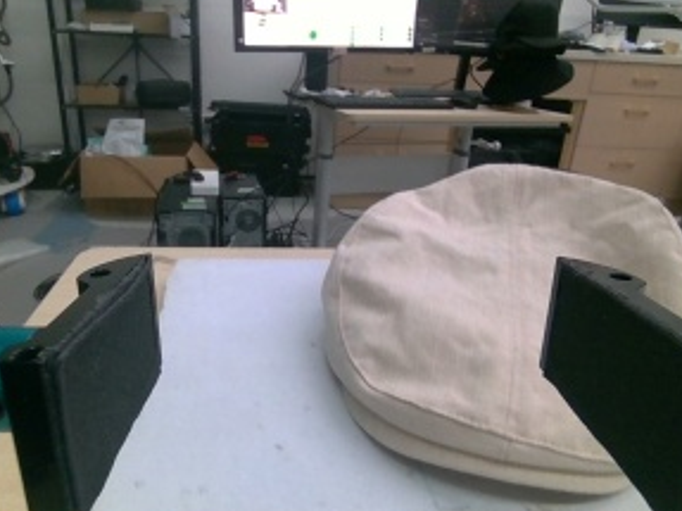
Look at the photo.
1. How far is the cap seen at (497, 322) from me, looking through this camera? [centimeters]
26 cm.
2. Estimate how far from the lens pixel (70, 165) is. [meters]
2.67 m.
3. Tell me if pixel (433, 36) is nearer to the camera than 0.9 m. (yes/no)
No.
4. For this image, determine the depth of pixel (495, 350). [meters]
0.24 m.
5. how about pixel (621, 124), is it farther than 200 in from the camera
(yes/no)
No.
